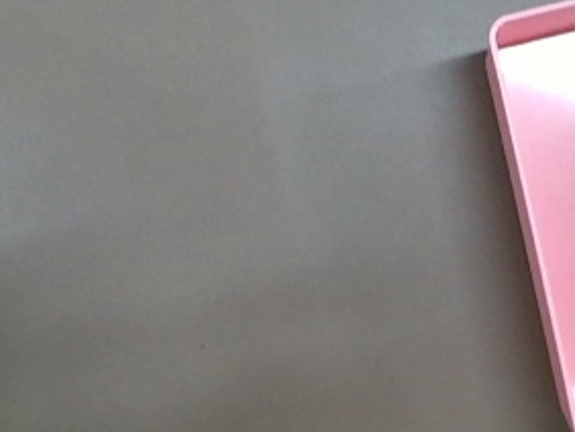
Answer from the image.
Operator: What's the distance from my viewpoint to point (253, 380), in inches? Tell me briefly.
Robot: In camera coordinates, point (253, 380) has a depth of 25.7 inches.
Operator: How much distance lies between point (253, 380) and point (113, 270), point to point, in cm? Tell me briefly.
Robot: Point (253, 380) and point (113, 270) are 14.7 centimeters apart.
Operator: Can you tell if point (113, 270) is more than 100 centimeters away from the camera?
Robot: nope
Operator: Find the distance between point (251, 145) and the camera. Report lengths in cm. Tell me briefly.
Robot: The z-distance from the camera to point (251, 145) is 63.6 centimeters.
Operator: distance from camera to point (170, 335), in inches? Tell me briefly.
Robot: The range from the camera to point (170, 335) is 25.8 inches.
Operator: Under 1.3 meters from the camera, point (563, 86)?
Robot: yep
